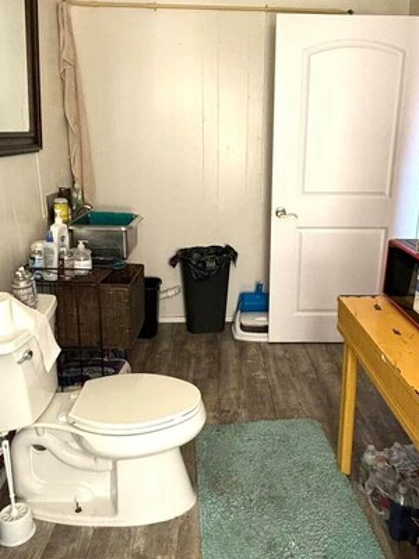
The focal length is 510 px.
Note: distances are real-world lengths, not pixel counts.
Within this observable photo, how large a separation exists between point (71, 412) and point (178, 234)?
1941mm

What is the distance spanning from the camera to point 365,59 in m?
2.86

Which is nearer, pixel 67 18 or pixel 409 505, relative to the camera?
pixel 409 505

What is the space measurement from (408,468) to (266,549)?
2.10ft

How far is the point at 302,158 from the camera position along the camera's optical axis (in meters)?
3.01

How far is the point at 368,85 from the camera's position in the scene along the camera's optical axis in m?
2.90

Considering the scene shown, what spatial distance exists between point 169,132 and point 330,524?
8.38 ft

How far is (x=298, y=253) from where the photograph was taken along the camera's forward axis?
3.16m

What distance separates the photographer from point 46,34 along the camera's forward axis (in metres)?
2.81

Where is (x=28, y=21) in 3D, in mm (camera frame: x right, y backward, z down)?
(-805, -2367, -1164)

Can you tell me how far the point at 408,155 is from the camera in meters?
2.98

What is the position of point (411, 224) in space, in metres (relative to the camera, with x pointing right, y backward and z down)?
(1.28, -3.10, -0.35)

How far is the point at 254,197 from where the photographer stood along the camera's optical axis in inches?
138

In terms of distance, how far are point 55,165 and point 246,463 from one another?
1.92 meters

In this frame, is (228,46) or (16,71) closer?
(16,71)

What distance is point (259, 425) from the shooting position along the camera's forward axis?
2415 millimetres

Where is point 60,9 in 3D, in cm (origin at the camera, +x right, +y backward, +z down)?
(-85, -304, -157)

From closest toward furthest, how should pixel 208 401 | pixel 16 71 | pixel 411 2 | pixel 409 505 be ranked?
pixel 409 505 < pixel 16 71 < pixel 208 401 < pixel 411 2

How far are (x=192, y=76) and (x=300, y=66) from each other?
2.51 feet

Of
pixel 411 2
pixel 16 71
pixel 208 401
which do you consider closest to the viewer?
pixel 16 71

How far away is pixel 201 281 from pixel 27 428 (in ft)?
5.65

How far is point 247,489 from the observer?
6.51 ft

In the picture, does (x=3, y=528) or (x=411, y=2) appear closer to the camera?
(x=3, y=528)
